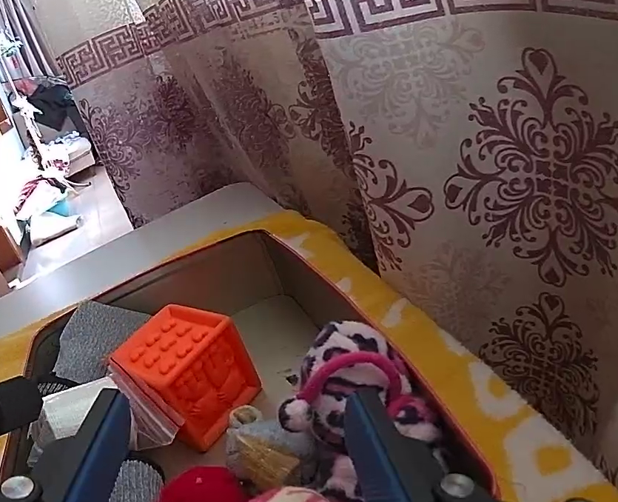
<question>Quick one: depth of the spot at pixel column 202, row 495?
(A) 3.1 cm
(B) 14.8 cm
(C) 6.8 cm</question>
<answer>(B)</answer>
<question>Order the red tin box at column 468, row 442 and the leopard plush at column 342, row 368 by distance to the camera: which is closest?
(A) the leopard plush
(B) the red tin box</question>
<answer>(B)</answer>
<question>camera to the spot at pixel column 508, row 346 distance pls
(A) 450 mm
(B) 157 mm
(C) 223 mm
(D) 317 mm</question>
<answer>(D)</answer>
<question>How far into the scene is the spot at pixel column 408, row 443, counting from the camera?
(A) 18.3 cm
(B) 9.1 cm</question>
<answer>(B)</answer>
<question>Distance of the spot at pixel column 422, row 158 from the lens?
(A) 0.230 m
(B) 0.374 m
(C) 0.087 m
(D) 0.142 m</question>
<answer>(A)</answer>
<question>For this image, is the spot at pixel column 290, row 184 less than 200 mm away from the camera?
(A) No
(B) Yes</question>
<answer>(A)</answer>
